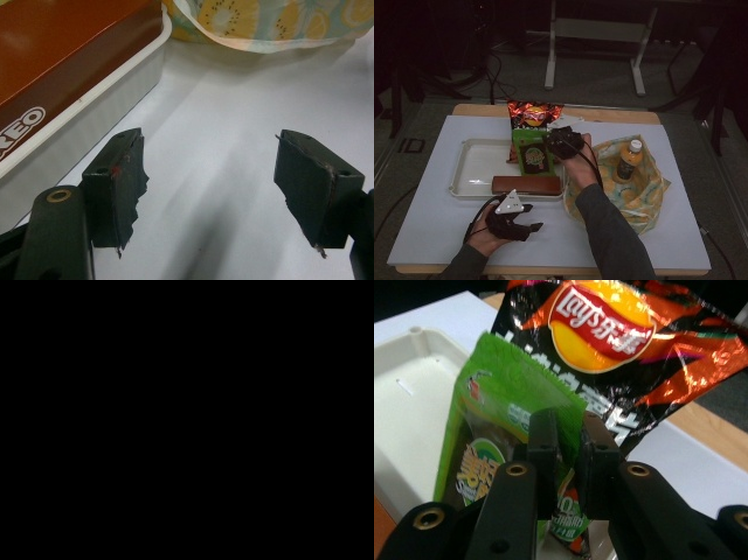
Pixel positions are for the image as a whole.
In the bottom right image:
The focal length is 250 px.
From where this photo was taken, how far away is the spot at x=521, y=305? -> ~15.9 cm
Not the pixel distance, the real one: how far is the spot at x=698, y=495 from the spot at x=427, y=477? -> ~26.5 cm
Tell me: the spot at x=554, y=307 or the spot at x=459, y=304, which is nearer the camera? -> The spot at x=554, y=307
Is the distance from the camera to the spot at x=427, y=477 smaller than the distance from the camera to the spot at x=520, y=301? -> No
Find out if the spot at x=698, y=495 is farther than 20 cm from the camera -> Yes
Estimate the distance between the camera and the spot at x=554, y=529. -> ~17.9 cm
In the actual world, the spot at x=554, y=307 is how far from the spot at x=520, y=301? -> ~2.4 cm
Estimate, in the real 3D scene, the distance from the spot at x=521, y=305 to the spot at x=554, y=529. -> ~15.3 cm
